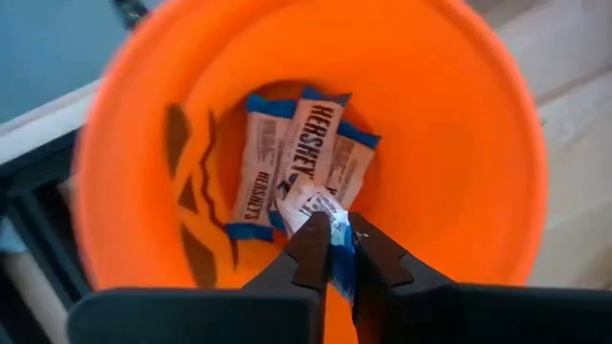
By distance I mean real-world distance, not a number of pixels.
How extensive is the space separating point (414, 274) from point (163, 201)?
0.108 m

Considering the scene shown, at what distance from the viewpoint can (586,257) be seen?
23.2cm

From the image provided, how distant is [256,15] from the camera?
106 mm

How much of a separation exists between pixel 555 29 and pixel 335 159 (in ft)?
0.597

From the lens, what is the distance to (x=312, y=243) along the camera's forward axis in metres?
0.078

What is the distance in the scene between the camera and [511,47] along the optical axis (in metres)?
0.212

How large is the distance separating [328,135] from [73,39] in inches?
6.62

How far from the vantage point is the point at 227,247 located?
171 mm

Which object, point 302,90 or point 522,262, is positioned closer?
point 522,262

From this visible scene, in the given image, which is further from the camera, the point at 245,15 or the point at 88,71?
the point at 88,71

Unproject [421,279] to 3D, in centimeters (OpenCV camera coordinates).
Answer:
(2.2, 2.1, 6.1)

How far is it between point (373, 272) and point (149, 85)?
0.090 m

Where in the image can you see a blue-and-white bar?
(305,202)

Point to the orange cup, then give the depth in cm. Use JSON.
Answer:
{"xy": [459, 143], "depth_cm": 12.6}

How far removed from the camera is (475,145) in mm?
118

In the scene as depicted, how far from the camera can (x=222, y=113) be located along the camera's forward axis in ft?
0.586

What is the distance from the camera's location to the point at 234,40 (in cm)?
11.5

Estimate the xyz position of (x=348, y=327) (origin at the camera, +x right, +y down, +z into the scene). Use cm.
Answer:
(1.8, 6.6, 13.4)

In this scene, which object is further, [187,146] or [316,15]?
[187,146]
